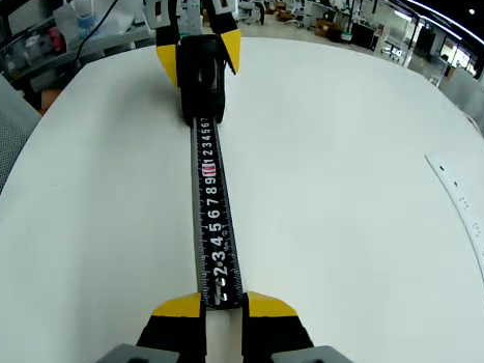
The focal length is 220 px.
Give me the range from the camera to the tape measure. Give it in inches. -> Estimated at 4.8 in.
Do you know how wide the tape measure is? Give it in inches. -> About 0.9 in across.
